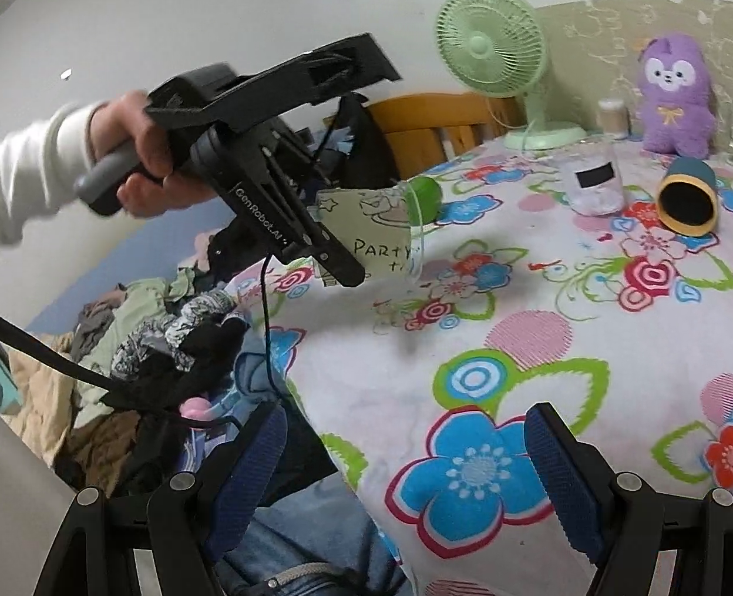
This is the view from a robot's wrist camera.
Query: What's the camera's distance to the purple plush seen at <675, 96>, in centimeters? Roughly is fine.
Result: Roughly 33 cm from the viewpoint.
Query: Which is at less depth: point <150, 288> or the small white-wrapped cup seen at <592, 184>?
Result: That would be the small white-wrapped cup seen at <592, 184>.
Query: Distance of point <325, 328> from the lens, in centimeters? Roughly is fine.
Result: I'd estimate 33 cm.
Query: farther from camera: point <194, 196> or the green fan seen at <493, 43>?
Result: It's the green fan seen at <493, 43>.
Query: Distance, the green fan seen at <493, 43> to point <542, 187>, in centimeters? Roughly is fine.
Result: I get 28 cm.
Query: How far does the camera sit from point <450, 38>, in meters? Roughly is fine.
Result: Looks like 0.52 m.
